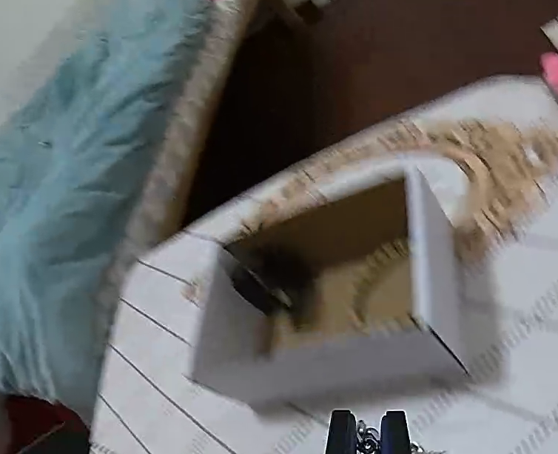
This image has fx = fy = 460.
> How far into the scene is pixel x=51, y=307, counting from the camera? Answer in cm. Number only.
53.2
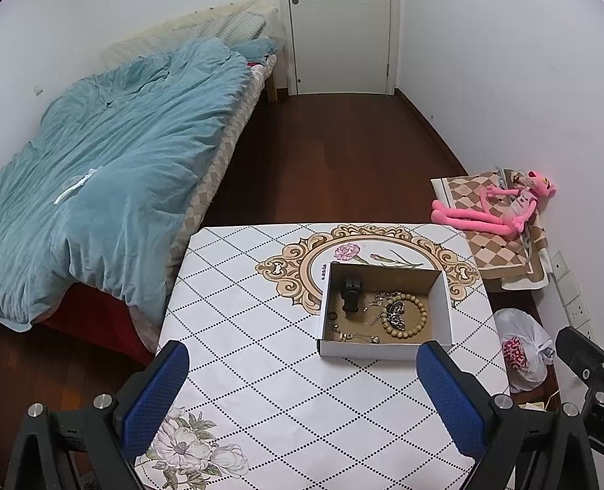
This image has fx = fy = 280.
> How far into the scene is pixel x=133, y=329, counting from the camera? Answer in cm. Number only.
48.1
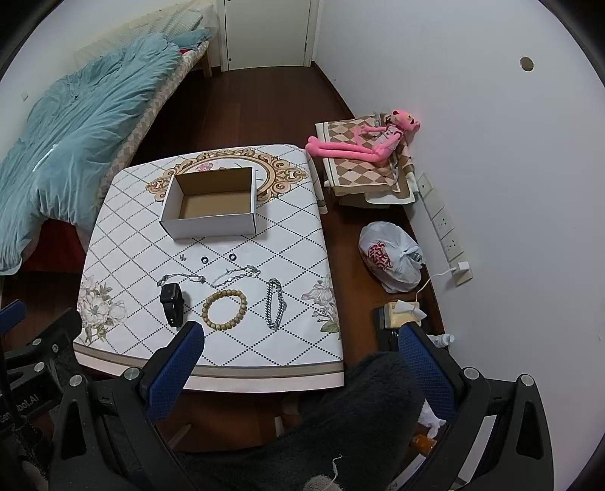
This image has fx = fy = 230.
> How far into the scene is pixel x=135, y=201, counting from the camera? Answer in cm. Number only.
46.1
